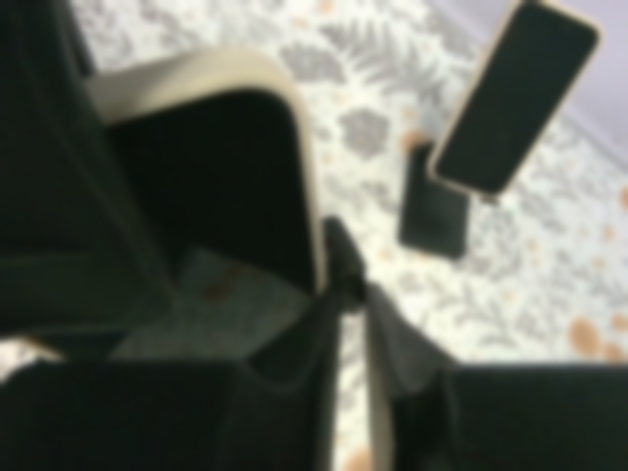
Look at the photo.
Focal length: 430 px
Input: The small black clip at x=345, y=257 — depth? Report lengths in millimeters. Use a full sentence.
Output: Measured from the camera, the small black clip at x=345, y=257 is 131 millimetres away.
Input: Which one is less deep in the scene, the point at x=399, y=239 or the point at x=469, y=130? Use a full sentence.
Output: Of the point at x=469, y=130 and the point at x=399, y=239, the one nearer the lens is the point at x=469, y=130.
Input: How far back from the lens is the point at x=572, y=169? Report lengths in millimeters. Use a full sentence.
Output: The point at x=572, y=169 has a depth from the camera of 482 millimetres.
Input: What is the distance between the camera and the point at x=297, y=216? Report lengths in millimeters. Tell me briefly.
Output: The point at x=297, y=216 is at a depth of 108 millimetres.
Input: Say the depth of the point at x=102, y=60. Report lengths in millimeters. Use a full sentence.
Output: From where the picture was taken, the point at x=102, y=60 is about 398 millimetres away.
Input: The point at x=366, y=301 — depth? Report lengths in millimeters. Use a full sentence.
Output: The distance from the camera to the point at x=366, y=301 is 134 millimetres.
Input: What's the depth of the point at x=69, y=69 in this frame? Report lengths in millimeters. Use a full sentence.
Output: From where the picture was taken, the point at x=69, y=69 is about 50 millimetres away.
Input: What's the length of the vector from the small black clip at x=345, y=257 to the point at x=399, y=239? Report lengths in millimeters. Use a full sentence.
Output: The straight-line distance between the small black clip at x=345, y=257 and the point at x=399, y=239 is 276 millimetres.
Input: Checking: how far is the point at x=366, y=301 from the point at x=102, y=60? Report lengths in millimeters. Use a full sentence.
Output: The direct distance between the point at x=366, y=301 and the point at x=102, y=60 works out to 378 millimetres.
